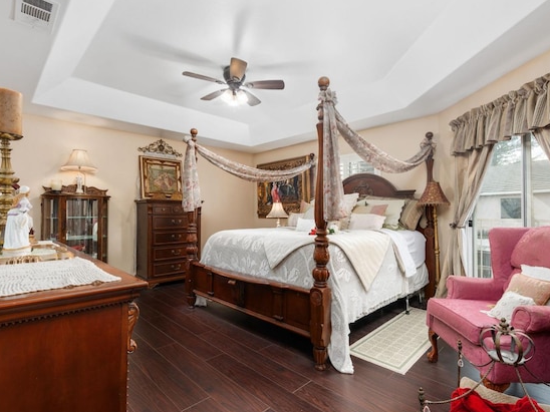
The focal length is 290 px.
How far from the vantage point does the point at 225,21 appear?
9.43 feet

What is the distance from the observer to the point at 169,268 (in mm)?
4845

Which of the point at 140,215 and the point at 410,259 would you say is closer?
the point at 410,259

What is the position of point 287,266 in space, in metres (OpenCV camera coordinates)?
(0.12, 0.57, 2.72)

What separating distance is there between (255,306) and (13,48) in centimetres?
325

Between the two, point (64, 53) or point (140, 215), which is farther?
point (140, 215)

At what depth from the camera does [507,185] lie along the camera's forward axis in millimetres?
3081

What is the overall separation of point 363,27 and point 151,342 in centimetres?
374

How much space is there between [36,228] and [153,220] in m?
1.52

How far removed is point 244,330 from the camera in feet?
9.88

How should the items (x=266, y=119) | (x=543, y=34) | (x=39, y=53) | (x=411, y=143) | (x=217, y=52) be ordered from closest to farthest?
(x=543, y=34) → (x=39, y=53) → (x=217, y=52) → (x=411, y=143) → (x=266, y=119)

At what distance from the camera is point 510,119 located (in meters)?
2.75

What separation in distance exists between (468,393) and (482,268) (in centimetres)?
286

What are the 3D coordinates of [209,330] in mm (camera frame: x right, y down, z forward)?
(-679, 1288, 2998)

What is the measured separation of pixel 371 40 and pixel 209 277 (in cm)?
327

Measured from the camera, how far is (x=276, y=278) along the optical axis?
2.79 meters

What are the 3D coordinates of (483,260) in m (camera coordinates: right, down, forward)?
(2.49, 0.65, 3.44)

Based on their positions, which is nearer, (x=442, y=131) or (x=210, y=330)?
(x=210, y=330)

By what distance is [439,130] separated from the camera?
3.98 meters

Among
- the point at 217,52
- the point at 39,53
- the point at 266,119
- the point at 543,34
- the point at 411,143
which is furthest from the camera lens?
the point at 266,119

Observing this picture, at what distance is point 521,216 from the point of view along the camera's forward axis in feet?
9.63

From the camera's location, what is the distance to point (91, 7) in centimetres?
235

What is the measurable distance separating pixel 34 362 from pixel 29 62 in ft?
10.5
